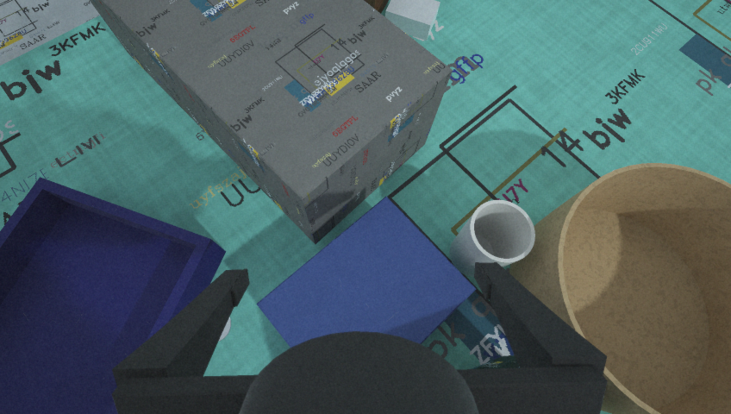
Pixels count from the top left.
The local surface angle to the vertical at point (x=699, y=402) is 2°.
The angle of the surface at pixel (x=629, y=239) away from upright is 90°.
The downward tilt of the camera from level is 69°.
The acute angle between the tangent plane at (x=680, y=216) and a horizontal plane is 89°.
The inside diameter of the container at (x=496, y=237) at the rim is 32 mm.
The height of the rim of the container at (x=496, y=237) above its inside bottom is 53 mm.
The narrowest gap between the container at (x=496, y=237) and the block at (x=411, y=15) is 171 mm.
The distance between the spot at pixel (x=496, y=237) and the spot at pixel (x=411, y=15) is 196 mm.
